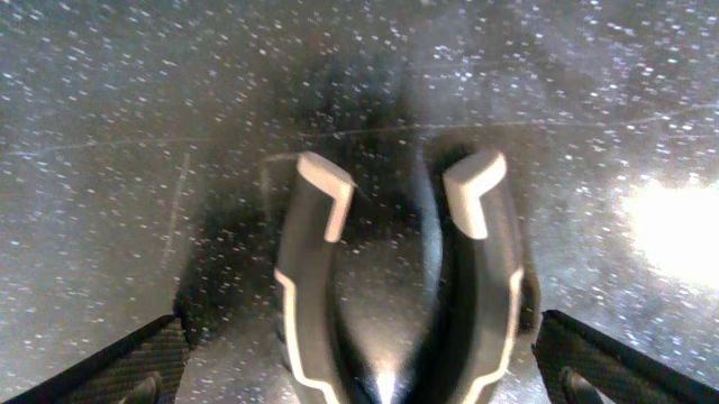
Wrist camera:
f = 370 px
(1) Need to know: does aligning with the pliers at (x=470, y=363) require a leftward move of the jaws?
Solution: No.
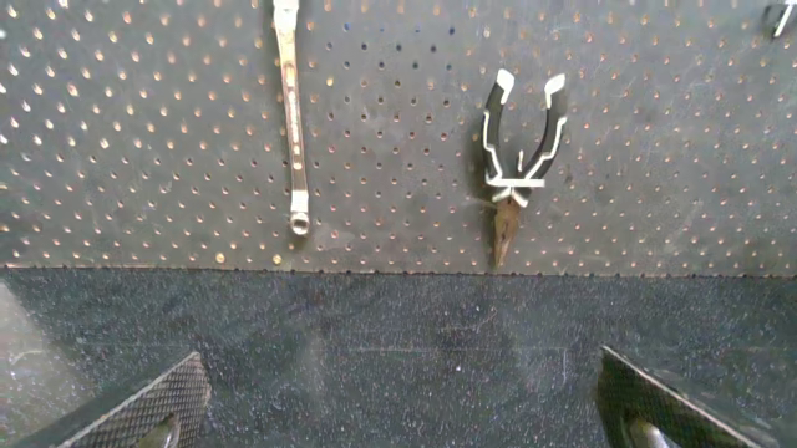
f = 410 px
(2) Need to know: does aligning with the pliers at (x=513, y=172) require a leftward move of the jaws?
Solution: No.
